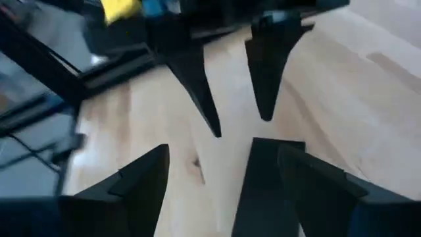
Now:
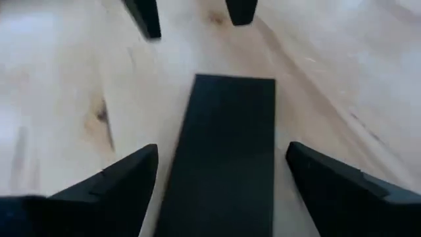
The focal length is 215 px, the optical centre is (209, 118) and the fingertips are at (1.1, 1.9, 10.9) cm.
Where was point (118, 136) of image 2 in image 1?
[209, 177]
